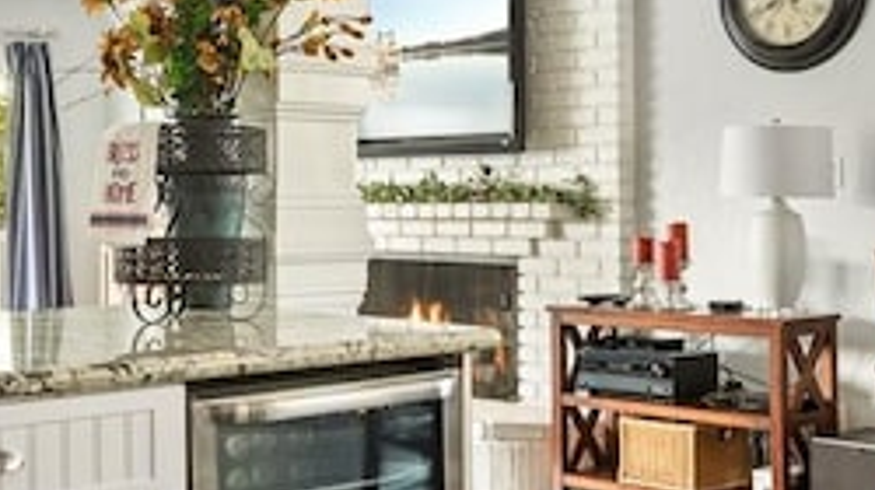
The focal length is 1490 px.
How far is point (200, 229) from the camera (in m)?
2.623
